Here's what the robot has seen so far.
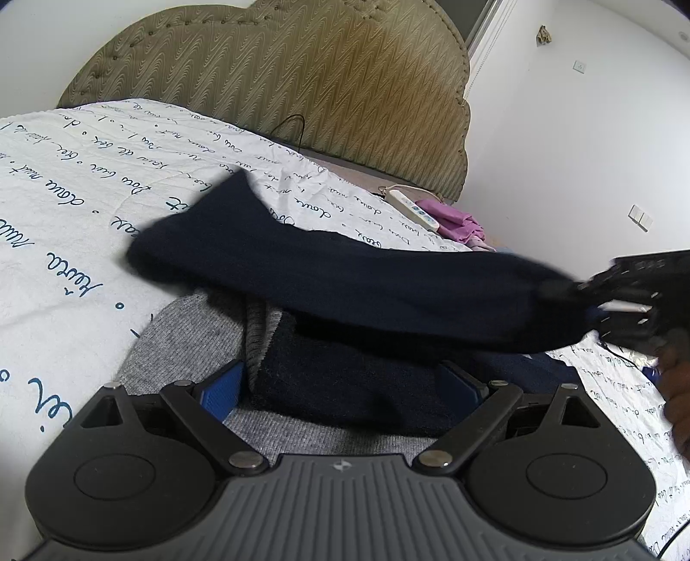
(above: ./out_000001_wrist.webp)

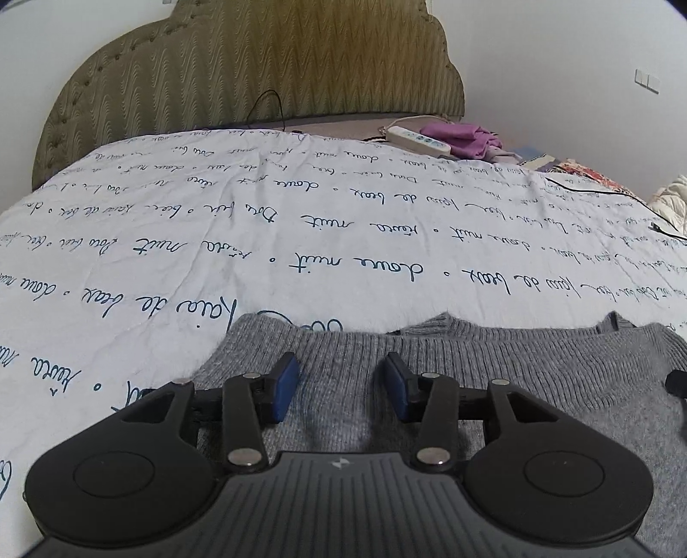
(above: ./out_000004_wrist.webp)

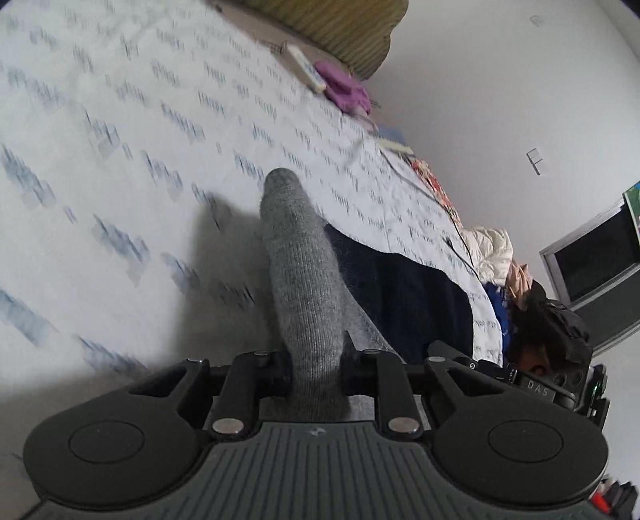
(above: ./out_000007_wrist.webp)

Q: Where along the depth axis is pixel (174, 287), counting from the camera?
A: 15.6 centimetres
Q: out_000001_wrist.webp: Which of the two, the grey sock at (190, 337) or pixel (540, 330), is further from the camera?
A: pixel (540, 330)
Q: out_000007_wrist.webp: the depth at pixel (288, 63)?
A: 67.4 centimetres
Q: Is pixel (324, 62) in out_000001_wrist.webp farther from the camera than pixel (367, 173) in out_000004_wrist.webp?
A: yep
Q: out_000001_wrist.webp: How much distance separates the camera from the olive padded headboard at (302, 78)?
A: 79.7 centimetres
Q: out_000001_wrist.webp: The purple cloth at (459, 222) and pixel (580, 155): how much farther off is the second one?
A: 60.9 centimetres
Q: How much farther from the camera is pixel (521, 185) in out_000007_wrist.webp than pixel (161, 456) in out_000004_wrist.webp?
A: 158.1 centimetres
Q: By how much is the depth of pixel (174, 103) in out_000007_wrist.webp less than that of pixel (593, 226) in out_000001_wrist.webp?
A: 129.8 centimetres
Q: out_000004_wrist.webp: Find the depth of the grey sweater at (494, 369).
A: 14.3 centimetres
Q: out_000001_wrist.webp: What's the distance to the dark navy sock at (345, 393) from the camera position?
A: 14.9 centimetres
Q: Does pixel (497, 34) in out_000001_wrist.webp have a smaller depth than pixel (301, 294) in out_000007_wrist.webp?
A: nope
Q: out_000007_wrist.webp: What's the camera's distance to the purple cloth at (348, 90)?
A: 79.9 centimetres
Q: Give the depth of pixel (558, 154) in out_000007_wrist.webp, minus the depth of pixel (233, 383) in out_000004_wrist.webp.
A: 133.1 centimetres
